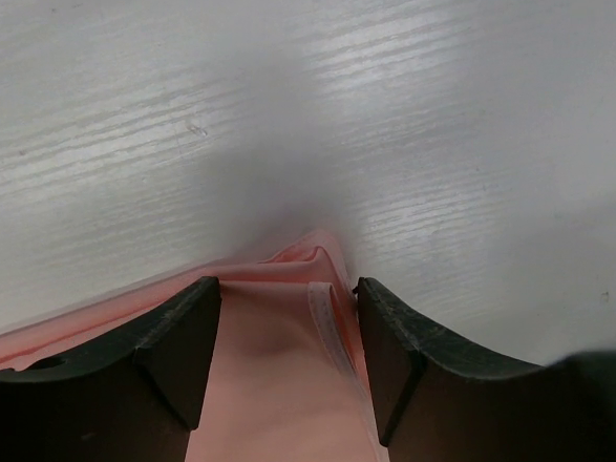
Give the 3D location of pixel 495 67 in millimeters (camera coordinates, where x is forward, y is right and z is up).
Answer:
(144, 66, 57)

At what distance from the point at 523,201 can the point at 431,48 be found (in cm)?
6.8

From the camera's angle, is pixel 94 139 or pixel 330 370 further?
pixel 330 370

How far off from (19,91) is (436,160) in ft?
0.481

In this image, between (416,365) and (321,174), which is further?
(321,174)

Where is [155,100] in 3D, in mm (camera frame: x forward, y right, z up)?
(140, -52, 45)

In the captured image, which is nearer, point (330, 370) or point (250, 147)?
point (250, 147)

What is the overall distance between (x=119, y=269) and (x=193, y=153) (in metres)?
0.054

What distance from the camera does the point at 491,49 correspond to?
0.142 m

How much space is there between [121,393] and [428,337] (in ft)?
0.203

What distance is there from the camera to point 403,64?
14.2cm

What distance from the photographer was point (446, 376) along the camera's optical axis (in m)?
0.060

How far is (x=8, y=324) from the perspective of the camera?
16.1 cm

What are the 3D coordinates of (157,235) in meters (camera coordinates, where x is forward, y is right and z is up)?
(0.154, -0.057, -0.002)

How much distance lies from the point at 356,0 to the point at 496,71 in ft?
0.180

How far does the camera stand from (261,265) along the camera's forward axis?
15.3 centimetres

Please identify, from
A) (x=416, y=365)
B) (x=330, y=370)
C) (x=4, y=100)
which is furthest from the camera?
(x=330, y=370)

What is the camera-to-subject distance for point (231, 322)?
160 millimetres

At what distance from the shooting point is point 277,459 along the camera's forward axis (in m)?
0.186

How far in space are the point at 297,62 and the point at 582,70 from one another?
101 mm

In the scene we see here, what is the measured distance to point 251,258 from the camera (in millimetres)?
159

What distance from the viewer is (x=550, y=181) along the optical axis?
0.158 meters

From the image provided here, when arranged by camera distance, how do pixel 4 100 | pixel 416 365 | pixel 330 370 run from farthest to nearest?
1. pixel 330 370
2. pixel 4 100
3. pixel 416 365
